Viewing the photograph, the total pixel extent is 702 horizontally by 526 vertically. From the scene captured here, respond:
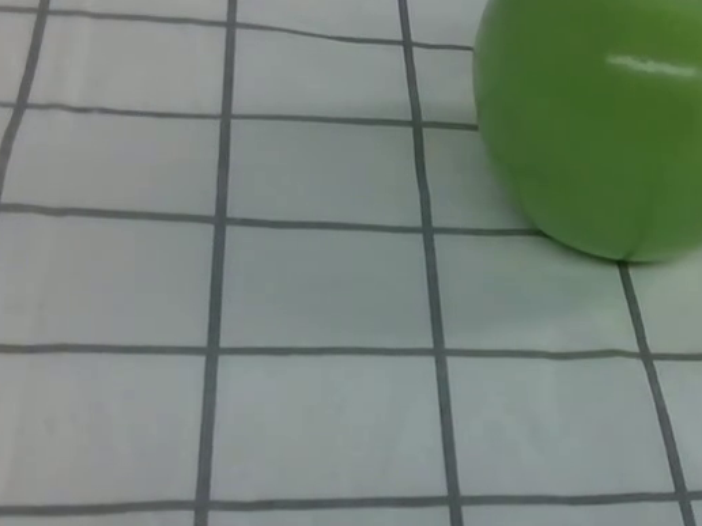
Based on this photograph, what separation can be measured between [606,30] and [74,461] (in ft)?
0.46

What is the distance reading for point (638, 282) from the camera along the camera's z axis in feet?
0.98

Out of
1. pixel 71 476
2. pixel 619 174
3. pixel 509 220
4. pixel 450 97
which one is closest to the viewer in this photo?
pixel 71 476

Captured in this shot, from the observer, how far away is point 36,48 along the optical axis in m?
0.34

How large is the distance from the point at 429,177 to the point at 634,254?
0.191ft

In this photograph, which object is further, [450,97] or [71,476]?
[450,97]

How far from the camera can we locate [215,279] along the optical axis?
0.29 metres

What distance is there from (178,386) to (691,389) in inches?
4.45

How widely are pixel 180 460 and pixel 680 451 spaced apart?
10.5cm

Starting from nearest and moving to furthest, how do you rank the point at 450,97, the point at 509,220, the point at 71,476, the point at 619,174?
the point at 71,476 → the point at 619,174 → the point at 509,220 → the point at 450,97

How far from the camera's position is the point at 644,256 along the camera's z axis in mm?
293

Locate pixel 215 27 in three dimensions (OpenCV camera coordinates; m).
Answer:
(-0.036, -0.065, 0.358)

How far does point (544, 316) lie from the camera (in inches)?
11.28

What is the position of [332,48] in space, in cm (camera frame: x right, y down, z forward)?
(-0.5, -6.0, 35.6)

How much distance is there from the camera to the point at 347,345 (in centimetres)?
27.5

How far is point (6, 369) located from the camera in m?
0.26

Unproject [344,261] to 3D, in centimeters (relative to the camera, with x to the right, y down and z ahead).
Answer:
(-0.1, 0.0, 29.4)

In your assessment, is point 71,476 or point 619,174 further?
point 619,174

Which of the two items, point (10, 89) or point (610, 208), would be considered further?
point (10, 89)

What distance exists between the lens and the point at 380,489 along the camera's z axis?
247 mm

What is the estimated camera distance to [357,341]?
0.905 ft

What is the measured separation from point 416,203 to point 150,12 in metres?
0.10
